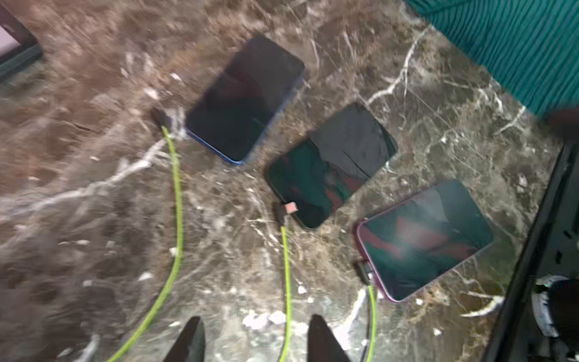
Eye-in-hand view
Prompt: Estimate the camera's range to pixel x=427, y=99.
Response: about 38.9 cm

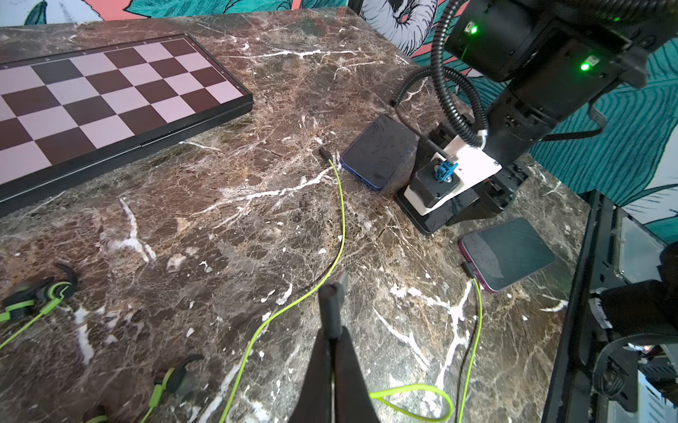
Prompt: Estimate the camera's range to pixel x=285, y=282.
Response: about 23.1 cm

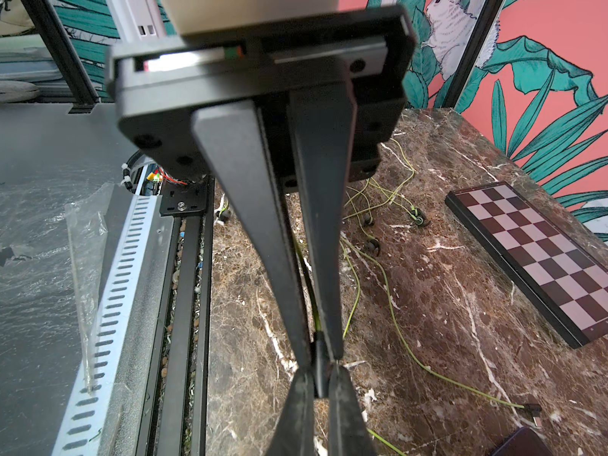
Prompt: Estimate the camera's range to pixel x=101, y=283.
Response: about 34.9 cm

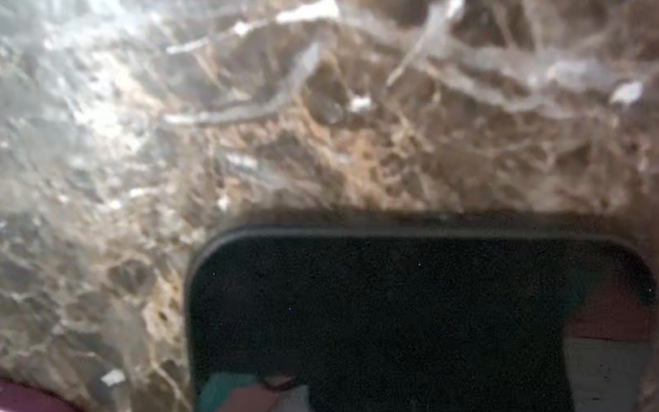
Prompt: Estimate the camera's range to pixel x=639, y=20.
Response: about 7.4 cm

